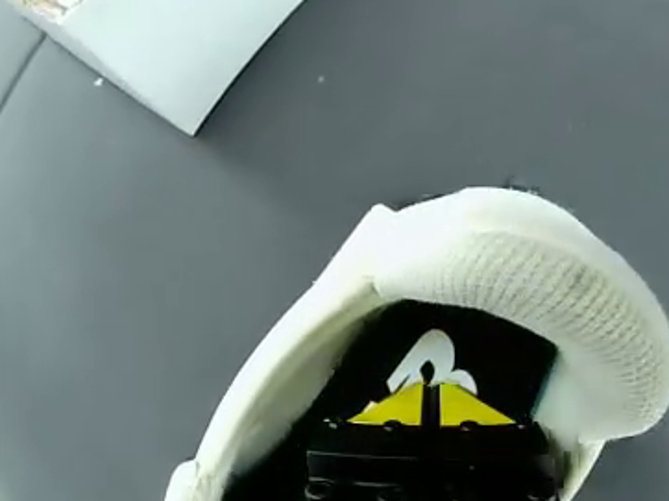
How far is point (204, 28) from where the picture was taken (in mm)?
180

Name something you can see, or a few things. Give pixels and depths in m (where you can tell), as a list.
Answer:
- sneaker (551,280): 0.071 m
- black insole (435,355)

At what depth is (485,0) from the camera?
16.0 centimetres

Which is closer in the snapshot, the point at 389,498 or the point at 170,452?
the point at 389,498

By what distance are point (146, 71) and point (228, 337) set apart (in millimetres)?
147

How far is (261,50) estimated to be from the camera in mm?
176

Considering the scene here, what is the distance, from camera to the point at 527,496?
2.40 inches

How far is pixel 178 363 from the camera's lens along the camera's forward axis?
17.0 centimetres

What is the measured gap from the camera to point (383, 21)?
0.549 ft

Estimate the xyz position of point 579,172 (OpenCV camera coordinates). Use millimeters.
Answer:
(106, -35, 146)

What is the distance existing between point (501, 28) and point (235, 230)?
0.16 meters

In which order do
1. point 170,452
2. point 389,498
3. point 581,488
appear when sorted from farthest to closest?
point 170,452
point 581,488
point 389,498

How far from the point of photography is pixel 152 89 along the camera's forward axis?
181mm

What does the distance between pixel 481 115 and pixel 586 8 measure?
0.331ft

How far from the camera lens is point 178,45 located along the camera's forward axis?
0.18 m

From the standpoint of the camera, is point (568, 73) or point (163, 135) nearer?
point (568, 73)

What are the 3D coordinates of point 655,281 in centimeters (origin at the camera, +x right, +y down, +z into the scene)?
(14.4, 1.6, 13.5)

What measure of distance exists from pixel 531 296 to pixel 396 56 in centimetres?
13.6
